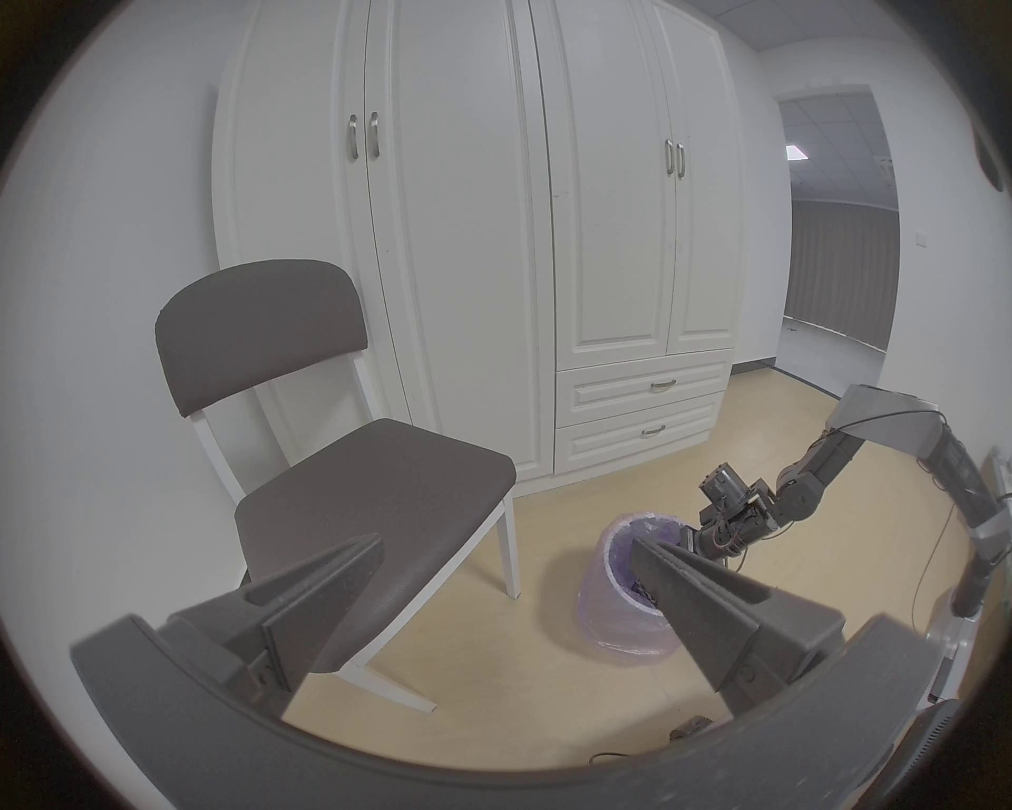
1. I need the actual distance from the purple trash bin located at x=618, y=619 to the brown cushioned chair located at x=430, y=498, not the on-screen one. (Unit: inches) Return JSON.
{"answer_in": 15.1}
